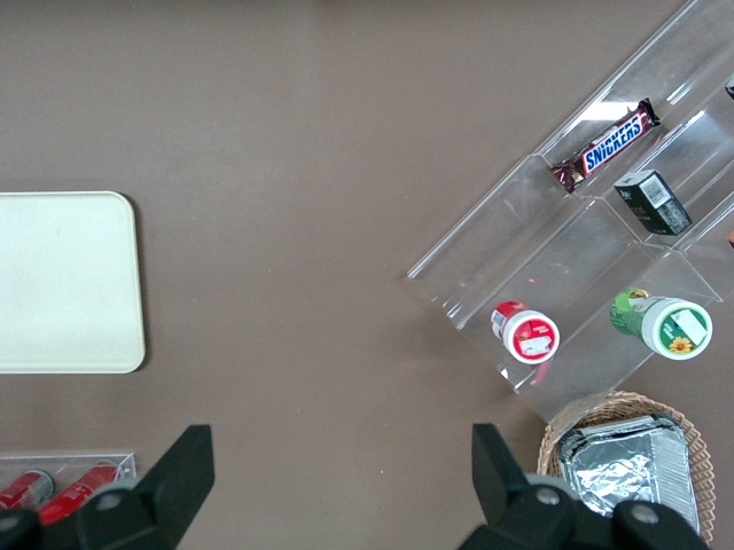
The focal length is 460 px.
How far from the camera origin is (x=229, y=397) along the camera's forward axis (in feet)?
2.098

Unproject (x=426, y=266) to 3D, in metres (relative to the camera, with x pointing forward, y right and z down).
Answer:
(0.603, 0.069, -0.007)

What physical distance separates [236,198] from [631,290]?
481mm

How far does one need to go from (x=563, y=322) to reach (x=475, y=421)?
19.1 cm

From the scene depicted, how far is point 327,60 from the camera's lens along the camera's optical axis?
0.575 meters

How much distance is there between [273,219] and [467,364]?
0.328 m

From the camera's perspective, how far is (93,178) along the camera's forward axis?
0.606 metres

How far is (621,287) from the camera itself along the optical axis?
1.937 ft

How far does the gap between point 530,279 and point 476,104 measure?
0.769 feet

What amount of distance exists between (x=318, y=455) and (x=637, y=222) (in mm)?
527

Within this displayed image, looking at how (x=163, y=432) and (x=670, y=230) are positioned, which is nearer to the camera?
(x=670, y=230)

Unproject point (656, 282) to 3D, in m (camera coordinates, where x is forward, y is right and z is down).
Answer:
(0.556, 0.343, 0.013)

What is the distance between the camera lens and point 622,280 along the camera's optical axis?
0.593 meters

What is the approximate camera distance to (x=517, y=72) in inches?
22.42

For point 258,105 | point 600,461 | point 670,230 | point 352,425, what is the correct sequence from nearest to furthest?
point 670,230
point 600,461
point 258,105
point 352,425

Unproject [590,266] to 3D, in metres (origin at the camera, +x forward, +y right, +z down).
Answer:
(0.597, 0.282, -0.007)

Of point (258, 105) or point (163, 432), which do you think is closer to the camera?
point (258, 105)

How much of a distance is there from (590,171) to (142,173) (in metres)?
0.558

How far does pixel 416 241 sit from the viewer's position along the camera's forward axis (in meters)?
0.602

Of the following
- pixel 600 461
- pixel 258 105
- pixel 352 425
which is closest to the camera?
pixel 600 461

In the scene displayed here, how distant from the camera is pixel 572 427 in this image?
56.6 cm

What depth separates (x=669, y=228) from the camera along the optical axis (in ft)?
1.570

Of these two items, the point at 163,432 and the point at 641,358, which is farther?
the point at 163,432
